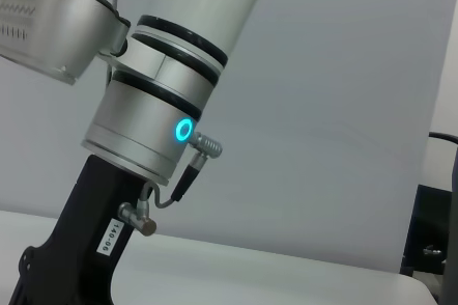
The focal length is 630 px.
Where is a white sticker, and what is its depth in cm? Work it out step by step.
Pixel: (112, 234)
Edge pixels: (102, 254), (119, 220)
Span in pixels = sqrt((119 - 102)**2 + (254 - 220)**2) = 38 px
Real span ~ 2.2 cm
Depth = focal length * real span / span in pixels = 630 * 2.2 / 38 = 36.5 cm
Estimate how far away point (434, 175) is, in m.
2.264
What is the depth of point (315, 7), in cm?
73.1
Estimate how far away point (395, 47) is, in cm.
73.0
